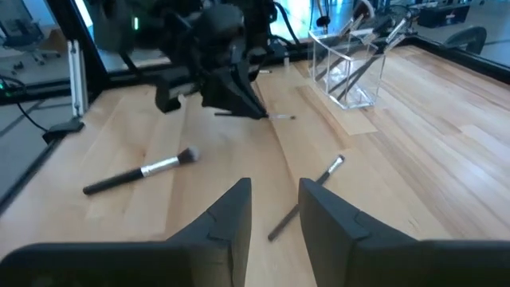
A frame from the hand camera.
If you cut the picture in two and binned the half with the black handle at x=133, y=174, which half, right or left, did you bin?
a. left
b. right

a

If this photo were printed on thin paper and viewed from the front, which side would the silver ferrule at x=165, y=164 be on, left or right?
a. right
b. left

b

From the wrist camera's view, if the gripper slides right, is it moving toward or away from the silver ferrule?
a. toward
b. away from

b

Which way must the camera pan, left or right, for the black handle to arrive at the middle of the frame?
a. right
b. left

b

